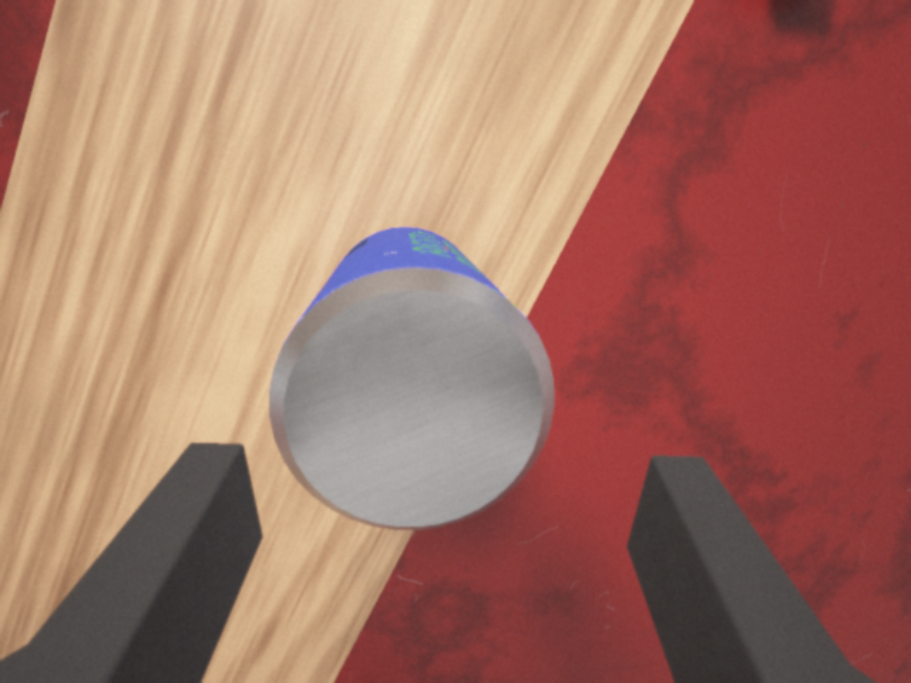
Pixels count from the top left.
(1) Tell me whether the can seen at (410, 387) is above or below the gripper axis in the wrist view, and how far. Use inches.
Solution: 0.3 inches up
(2) Where do I need to move, side to side and up and down, to be pointing at pixel (313, 521)?
A) 2.8 inches to the left / 5.2 inches down
B) 2.8 inches to the right / 5.2 inches down
C) 2.8 inches to the left / 5.2 inches up
D) 2.8 inches to the right / 5.2 inches up
Solution: A
(3) From the fingertips, how would one move along the gripper's axes to arrive at pixel (396, 64)?
A) 0.9 inches to the right / 2.9 inches up / 6.3 inches forward
B) 0.9 inches to the left / 2.9 inches up / 6.3 inches forward
C) 0.9 inches to the left / 2.9 inches down / 6.3 inches forward
D) 0.9 inches to the right / 2.9 inches down / 6.3 inches forward
Solution: B
(4) Which way is pixel (528, 616), left or right of the gripper jaws?
A) left
B) right
Solution: B
(5) Along the direction of approach, how far does the can seen at (410, 387) lie ahead of the tips in inches?
Solution: 1.0 inches
(6) How far ahead of your fingertips is pixel (313, 521), counting only the way the gripper faces?
A) 15.7 inches
B) 4.5 inches
C) 8.4 inches
Solution: B
(7) How should the TCP move vertically in its camera image, up or down, to point straight at pixel (528, 616)?
A) down
B) up
Solution: A
(8) how far left or right do the fingers have to go to be in line with the can seen at (410, 387)
Use inches.
Solution: 0.3 inches to the left
